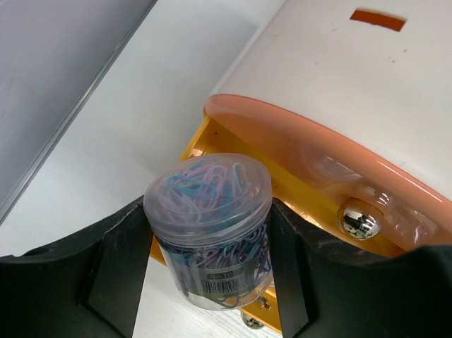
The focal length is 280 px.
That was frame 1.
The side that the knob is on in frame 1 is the right.
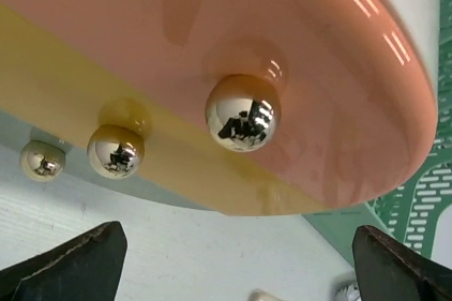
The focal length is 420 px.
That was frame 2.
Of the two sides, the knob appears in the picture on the left.
